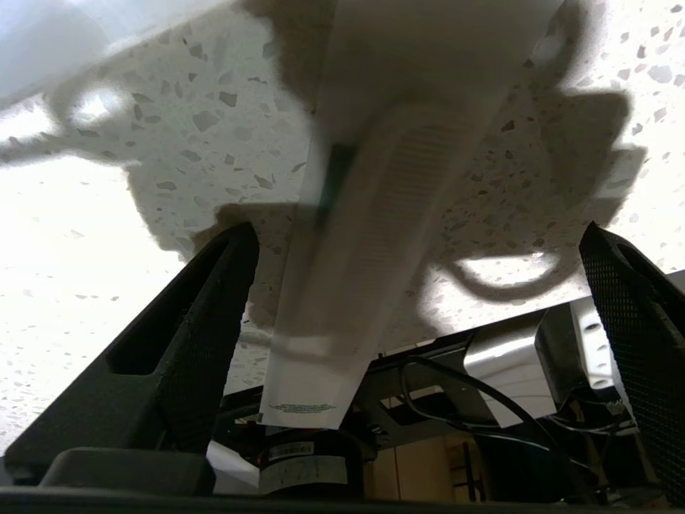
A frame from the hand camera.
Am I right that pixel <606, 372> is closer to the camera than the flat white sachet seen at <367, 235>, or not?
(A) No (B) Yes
(A) No
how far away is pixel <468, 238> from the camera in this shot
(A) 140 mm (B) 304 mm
(A) 140 mm
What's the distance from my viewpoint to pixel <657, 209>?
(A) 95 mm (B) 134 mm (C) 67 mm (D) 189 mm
(B) 134 mm
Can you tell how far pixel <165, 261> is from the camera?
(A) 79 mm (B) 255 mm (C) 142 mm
(C) 142 mm
